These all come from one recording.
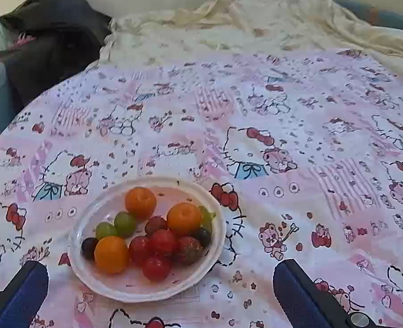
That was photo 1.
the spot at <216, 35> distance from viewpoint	1.148 m
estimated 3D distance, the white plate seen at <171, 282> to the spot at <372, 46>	1.015 m
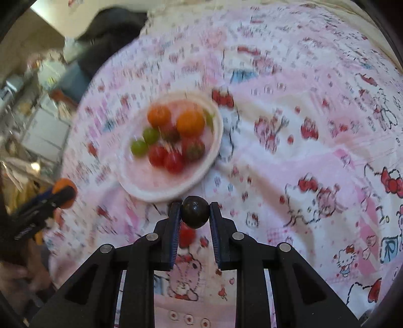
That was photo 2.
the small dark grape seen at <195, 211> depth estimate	0.114 m
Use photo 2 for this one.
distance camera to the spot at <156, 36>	0.539 m
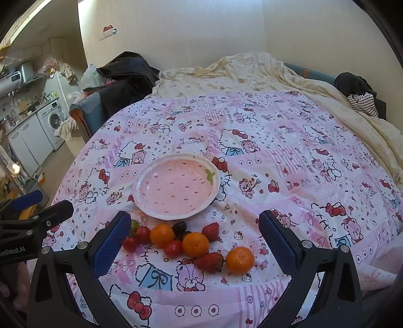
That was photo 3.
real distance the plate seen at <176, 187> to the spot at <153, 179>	0.066 m
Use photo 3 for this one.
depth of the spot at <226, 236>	0.250 m
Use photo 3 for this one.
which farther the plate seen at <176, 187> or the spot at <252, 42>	The spot at <252, 42>
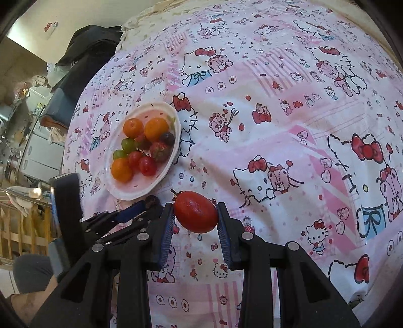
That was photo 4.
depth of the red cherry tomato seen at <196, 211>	0.103 m
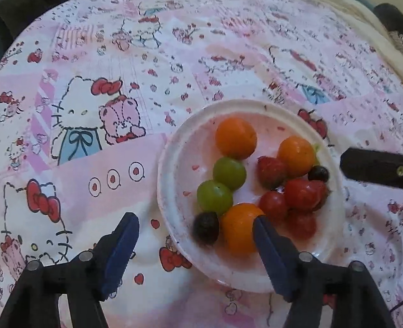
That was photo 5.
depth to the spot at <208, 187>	0.163 m
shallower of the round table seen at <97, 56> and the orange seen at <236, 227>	The orange
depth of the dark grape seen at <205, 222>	0.150 m
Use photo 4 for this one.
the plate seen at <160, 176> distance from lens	0.221 m
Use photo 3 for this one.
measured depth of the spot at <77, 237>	0.248 m
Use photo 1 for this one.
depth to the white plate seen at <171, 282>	0.282 m
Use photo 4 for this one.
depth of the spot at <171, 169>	0.236 m
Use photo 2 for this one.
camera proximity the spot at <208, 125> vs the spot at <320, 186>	The spot at <320, 186>
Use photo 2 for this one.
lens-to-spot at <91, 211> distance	0.250 m
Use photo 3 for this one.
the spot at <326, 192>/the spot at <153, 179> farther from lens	The spot at <153, 179>
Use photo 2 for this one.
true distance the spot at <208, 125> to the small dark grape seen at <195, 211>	0.152 m
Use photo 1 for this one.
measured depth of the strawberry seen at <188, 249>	0.291 m
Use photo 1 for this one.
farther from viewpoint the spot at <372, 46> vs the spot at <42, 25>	The spot at <42, 25>
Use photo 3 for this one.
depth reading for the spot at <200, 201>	0.314 m
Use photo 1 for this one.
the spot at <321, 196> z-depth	0.342 m
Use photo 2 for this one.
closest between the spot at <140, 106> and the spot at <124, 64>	The spot at <140, 106>
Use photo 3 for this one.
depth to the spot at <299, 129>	0.450 m
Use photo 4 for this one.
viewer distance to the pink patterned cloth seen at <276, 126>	0.179 m
